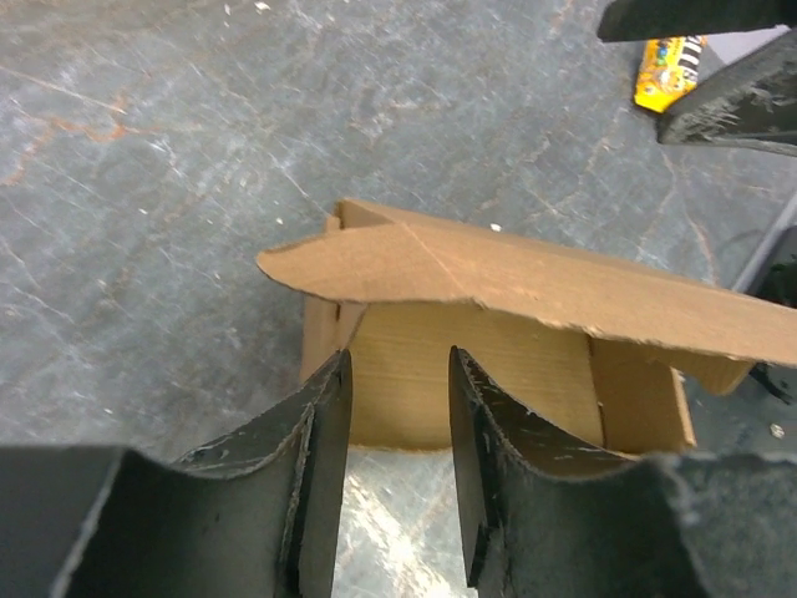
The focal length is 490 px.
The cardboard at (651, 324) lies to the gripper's right.
